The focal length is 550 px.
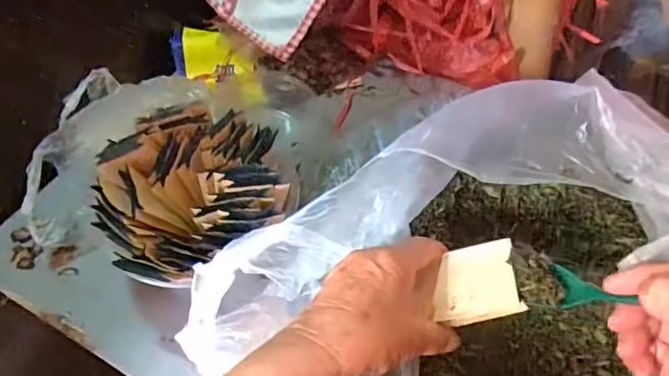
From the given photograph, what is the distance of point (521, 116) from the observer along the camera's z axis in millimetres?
444

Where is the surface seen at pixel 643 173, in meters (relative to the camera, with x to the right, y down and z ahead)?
(0.248, -0.012, 0.443)

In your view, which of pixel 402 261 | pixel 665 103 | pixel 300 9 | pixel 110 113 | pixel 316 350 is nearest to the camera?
pixel 316 350

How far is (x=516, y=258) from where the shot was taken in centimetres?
35.7

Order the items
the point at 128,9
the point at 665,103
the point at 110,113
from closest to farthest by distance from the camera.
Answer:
the point at 110,113 → the point at 128,9 → the point at 665,103

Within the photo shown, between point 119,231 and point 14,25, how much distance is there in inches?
9.86

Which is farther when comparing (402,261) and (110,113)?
(110,113)

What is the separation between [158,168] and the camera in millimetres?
445

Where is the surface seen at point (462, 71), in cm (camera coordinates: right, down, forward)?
(14.9, -13.5, 64.4)

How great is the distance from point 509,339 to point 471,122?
17.9 centimetres

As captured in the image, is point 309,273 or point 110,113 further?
point 110,113

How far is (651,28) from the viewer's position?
888mm

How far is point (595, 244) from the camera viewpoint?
17.31 inches

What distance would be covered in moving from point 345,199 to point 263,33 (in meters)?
0.27

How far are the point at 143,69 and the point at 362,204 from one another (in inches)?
15.79

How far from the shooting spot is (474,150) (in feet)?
1.44

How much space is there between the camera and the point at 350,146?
1.600 feet

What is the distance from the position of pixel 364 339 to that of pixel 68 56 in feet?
1.52

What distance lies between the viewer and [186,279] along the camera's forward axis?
0.40m

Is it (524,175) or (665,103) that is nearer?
(524,175)

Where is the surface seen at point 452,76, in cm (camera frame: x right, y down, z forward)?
(13.9, -13.1, 65.1)

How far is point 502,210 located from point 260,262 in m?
0.22

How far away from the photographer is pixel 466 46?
0.63m
